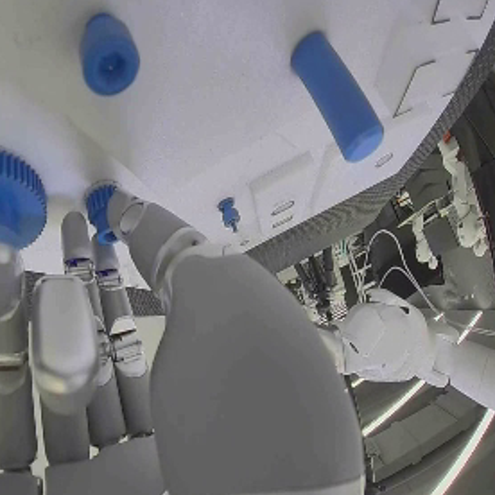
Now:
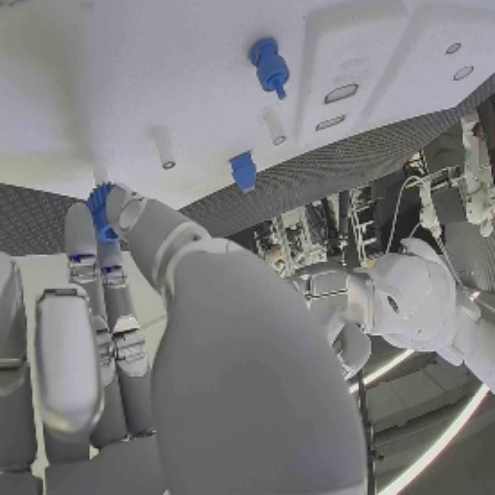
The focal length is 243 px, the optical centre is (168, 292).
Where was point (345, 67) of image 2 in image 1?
[280, 196]
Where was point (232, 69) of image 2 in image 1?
[207, 214]
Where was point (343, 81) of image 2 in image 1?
[282, 201]
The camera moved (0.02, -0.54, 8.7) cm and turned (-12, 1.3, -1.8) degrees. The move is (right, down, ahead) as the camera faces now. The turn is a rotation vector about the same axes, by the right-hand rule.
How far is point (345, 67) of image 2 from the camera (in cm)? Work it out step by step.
Same point in image 1: (280, 196)
Lens distortion: too large to triangulate
Estimated depth ≈ 8.7 cm
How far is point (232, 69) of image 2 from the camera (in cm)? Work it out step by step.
Same point in image 1: (207, 214)
Lens distortion: too large to triangulate
Estimated depth ≈ 9.4 cm
